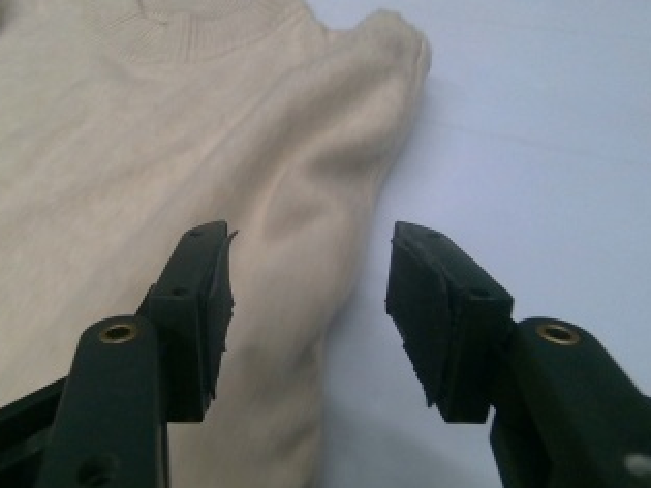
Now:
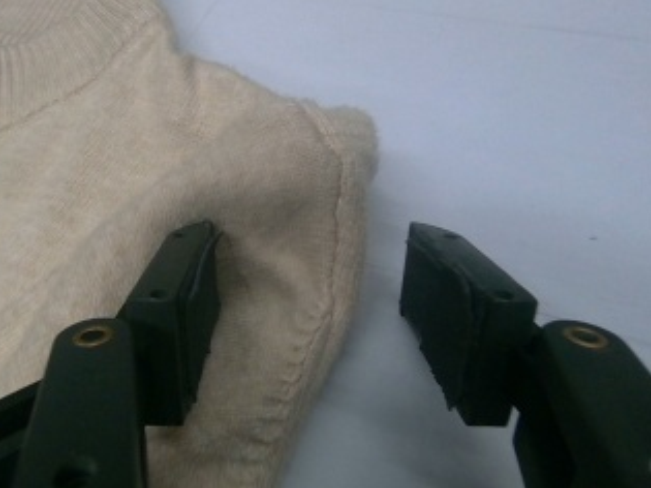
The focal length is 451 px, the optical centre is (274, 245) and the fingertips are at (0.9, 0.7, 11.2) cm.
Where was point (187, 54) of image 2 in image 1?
[323, 25]
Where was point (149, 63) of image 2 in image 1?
[301, 28]
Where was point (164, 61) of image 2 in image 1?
[310, 26]
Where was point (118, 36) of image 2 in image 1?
[281, 14]
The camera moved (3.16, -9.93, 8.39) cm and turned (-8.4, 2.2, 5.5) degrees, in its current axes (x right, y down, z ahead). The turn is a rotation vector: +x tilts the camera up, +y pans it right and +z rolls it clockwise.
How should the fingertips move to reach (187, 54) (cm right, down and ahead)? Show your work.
Same point in image 1: (323, 25)
Lens distortion: small
Without the rotation = (323, 25) rotated by (8.4, -2.2, -5.5) degrees = (283, -66)
Disparity in y = -66 − 54 = -120 px
Pixels from centre = -66 − 245 = -311 px
Depth = (focal length × move down − pixels from centre × move ahead) ÷ disparity = (451 × (-9.93) − (-311) × 8.39) ÷ (-120) = (-4478.43 − (-2609.29)) ÷ (-120) = -1869.14 ÷ (-120) = 15.6 cm
Right of the camera = (x − centre x) × depth ÷ focal length = (187 − 274) × 15.6 ÷ 451 = -3.0 cm
Down from the camera = (y − centre y) × depth ÷ focal length = (54 − 245) × 15.6 ÷ 451 = -6.6 cm
Offset = (right, down, depth) − fingertips = (-3.0, -6.6, 15.6) − (0.9, 0.7, 11.2) = (-3.9, -7.3, 4.4) cm
Is that point where the fingertips would close? no
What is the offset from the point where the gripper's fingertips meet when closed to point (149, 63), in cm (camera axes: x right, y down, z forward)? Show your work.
Same point in image 1: (301, 28)
Lens distortion: small
Without the rotation = (301, 28) rotated by (8.4, -2.2, -5.5) degrees = (259, -61)
Disparity in y = -61 − 63 = -124 px
Pixels from centre = -61 − 245 = -306 px
Depth = (focal length × move down − pixels from centre × move ahead) ÷ disparity = (451 × (-9.93) − (-306) × 8.39) ÷ (-124) = (-4478.43 − (-2567.34)) ÷ (-124) = -1911.09 ÷ (-124) = 15.4 cm
Right of the camera = (x − centre x) × depth ÷ focal length = (149 − 274) × 15.4 ÷ 451 = -4.3 cm
Down from the camera = (y − centre y) × depth ÷ focal length = (63 − 245) × 15.4 ÷ 451 = -6.2 cm
Offset = (right, down, depth) − fingertips = (-4.3, -6.2, 15.4) − (0.9, 0.7, 11.2) = (-5.2, -6.9, 4.2) cm
Is that point where the fingertips would close? no
